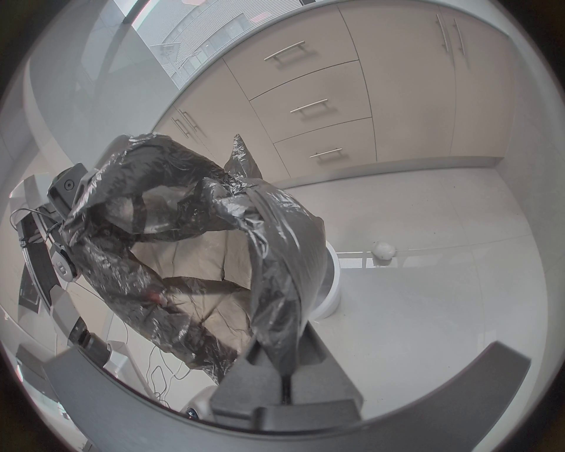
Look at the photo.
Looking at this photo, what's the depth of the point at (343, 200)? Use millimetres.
723

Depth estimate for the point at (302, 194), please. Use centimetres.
88.5

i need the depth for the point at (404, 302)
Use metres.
0.373

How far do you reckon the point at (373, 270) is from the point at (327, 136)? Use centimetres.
56.6

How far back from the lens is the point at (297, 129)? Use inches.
23.3

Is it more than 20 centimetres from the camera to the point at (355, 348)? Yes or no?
yes

